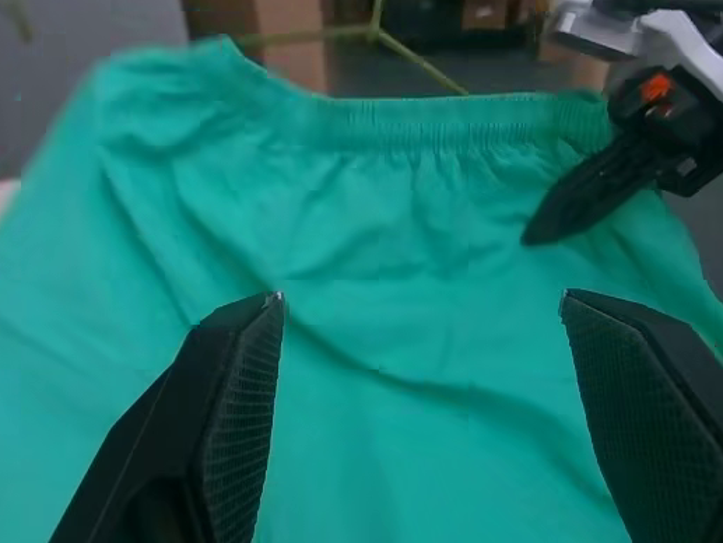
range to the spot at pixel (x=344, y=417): 24.6 cm
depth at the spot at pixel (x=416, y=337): 27.2 cm
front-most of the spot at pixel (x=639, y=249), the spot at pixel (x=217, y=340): the spot at pixel (x=217, y=340)
